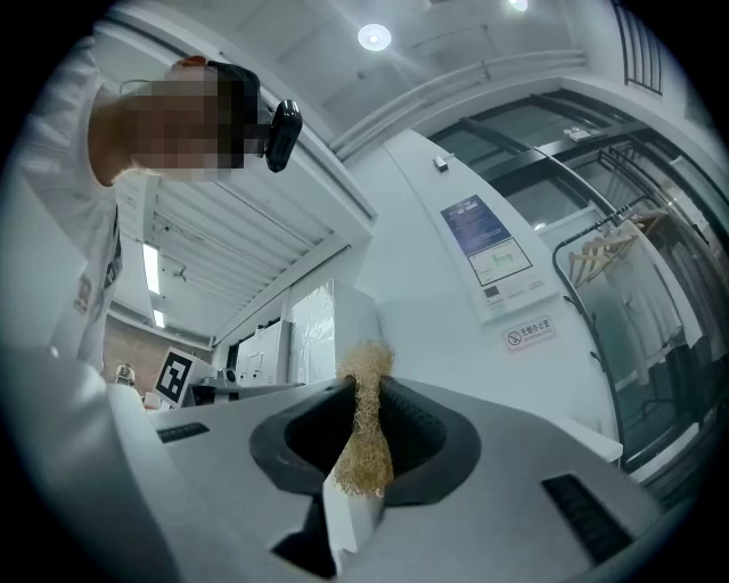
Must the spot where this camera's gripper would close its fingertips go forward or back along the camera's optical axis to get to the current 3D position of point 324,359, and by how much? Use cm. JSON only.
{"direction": "forward", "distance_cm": 62.8}

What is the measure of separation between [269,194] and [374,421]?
1802mm

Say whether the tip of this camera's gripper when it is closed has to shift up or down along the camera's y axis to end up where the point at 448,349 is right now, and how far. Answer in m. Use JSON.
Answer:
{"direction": "down", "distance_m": 0.242}

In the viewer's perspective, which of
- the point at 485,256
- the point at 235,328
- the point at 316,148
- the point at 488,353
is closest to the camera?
the point at 488,353

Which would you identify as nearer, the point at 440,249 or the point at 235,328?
the point at 440,249

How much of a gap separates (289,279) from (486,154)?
3.068m

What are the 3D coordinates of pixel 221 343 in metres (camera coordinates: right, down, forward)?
(-4.022, 1.413, 3.835)

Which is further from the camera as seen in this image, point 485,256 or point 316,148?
point 316,148

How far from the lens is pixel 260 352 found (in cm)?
107.1

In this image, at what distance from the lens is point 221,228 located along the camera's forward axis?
1459 millimetres

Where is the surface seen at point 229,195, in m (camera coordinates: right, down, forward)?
(-1.264, -0.898, 1.211)

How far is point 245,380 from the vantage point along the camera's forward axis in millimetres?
1074

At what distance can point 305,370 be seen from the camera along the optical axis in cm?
79.6

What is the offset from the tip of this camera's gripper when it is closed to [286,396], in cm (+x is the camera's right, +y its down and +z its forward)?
(-3.2, -0.2, -3.5)

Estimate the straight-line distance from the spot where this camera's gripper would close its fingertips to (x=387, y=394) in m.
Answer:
0.026

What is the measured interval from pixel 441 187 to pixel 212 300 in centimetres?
373.1

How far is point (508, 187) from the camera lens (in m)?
1.186

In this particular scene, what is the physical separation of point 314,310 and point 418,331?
0.599m

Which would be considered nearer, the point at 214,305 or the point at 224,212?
the point at 224,212

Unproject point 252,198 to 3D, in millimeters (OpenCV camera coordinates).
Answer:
(-1063, -874, 1310)

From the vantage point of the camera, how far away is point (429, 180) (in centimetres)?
136.3

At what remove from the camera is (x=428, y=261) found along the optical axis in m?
1.095

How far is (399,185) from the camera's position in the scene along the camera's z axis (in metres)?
1.629

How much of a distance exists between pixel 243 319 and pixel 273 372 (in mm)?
2574

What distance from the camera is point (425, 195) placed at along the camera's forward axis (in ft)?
4.350

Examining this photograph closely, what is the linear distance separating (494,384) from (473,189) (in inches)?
50.06

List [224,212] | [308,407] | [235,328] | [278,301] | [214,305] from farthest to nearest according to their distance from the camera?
1. [235,328]
2. [214,305]
3. [278,301]
4. [224,212]
5. [308,407]
